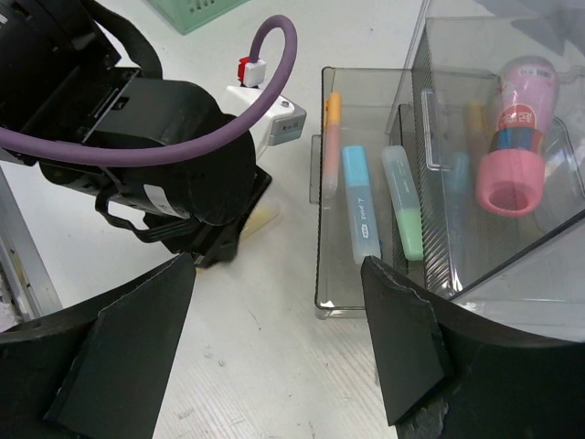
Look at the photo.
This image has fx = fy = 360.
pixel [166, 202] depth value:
17.5 centimetres
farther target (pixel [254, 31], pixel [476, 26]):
pixel [254, 31]
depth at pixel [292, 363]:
33.6 centimetres
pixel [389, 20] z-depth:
53.3 centimetres
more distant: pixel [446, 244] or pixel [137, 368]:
pixel [446, 244]
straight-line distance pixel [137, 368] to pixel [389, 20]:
58.7 centimetres
